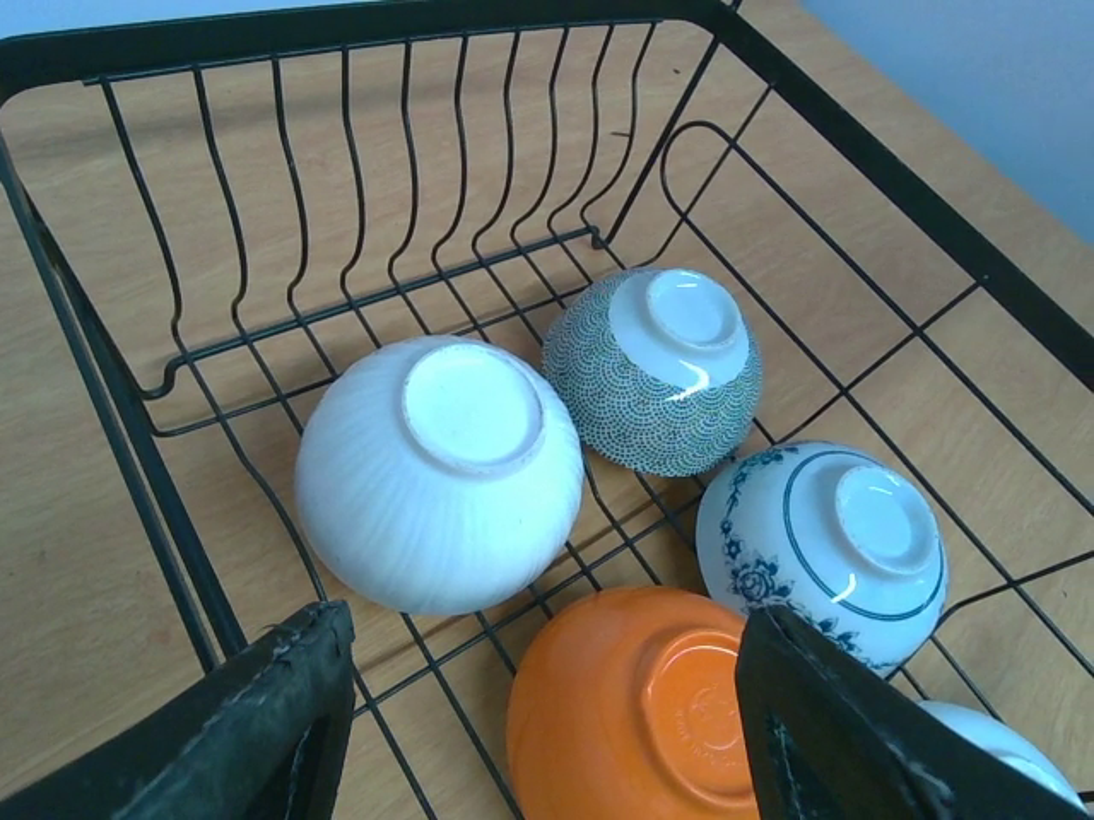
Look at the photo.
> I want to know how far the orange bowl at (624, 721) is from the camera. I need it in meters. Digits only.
0.214
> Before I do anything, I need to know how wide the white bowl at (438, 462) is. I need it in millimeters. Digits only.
110
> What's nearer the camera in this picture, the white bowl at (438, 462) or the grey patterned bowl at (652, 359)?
white bowl
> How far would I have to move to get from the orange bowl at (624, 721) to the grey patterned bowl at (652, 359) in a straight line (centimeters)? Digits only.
15.1
